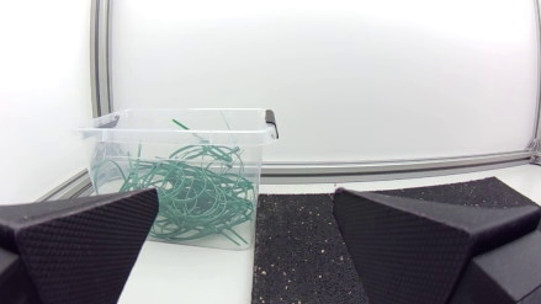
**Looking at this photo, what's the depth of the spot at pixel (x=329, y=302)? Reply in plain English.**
The camera is 26.6 centimeters from the spot at pixel (x=329, y=302).

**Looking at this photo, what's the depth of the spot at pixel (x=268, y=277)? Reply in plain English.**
The camera is 30.7 centimeters from the spot at pixel (x=268, y=277).

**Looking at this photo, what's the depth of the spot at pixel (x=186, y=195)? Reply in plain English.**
The camera is 34.7 centimeters from the spot at pixel (x=186, y=195).

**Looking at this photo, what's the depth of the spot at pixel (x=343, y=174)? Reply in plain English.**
The camera is 61.4 centimeters from the spot at pixel (x=343, y=174).

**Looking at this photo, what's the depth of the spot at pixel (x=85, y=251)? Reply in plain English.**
The camera is 5.7 centimeters from the spot at pixel (x=85, y=251).

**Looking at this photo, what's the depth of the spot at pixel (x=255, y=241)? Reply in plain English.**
The camera is 38.3 centimeters from the spot at pixel (x=255, y=241).

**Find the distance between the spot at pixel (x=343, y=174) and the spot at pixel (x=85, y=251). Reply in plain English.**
Just about 59.6 centimeters.

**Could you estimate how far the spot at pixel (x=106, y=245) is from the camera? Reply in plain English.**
6.7 centimeters or so.

